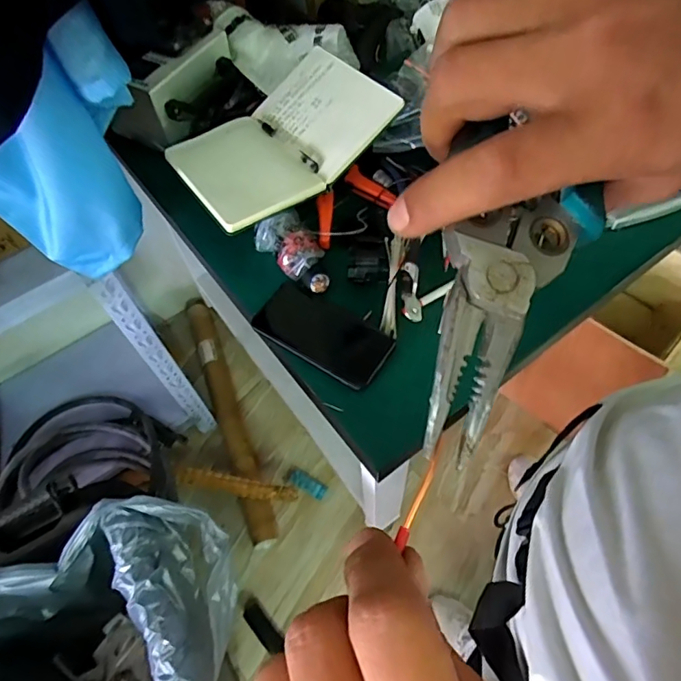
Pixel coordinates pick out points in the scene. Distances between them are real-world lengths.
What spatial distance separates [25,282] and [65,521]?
0.388 m

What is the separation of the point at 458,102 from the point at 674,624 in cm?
23.9

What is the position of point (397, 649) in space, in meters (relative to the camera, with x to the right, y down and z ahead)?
(0.013, 0.071, 0.118)

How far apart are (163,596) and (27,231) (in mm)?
541

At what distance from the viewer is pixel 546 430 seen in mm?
1393

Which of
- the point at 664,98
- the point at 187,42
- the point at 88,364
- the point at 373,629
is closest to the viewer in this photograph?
the point at 373,629

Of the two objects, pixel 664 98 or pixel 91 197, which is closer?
pixel 664 98

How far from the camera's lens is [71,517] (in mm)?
813

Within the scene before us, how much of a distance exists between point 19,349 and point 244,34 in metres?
1.034

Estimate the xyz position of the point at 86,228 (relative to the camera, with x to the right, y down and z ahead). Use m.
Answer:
(-0.331, -0.146, 0.672)

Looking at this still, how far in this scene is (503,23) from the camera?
165 millimetres

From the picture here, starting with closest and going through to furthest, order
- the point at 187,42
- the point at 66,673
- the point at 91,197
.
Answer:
the point at 91,197 < the point at 187,42 < the point at 66,673

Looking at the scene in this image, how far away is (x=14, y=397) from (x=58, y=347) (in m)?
0.165

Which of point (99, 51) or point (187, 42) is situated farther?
point (187, 42)

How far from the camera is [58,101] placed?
55.3 cm

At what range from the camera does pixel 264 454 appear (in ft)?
4.662

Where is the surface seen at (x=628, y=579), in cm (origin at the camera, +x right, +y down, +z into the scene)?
(14.4, 11.9, 25.7)

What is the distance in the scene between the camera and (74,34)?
49.8 centimetres

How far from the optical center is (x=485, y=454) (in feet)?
4.453

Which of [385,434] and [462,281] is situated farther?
[385,434]

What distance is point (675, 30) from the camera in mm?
152

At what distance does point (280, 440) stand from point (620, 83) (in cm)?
134.8

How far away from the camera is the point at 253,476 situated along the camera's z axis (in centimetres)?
128.0
